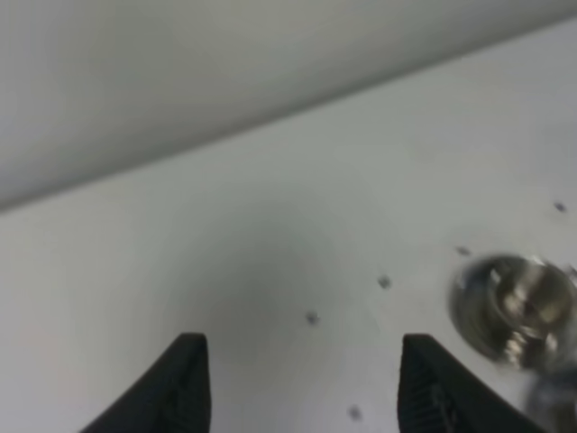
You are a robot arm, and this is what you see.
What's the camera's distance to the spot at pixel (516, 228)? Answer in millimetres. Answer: 486 millimetres
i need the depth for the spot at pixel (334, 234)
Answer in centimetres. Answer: 49.2 centimetres
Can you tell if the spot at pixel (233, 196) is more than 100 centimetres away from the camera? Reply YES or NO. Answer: NO
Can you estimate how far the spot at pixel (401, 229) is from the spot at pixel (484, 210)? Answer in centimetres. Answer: 7.8 centimetres
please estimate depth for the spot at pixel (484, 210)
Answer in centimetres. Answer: 49.8 centimetres
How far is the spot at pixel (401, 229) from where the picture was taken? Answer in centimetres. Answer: 49.2 centimetres
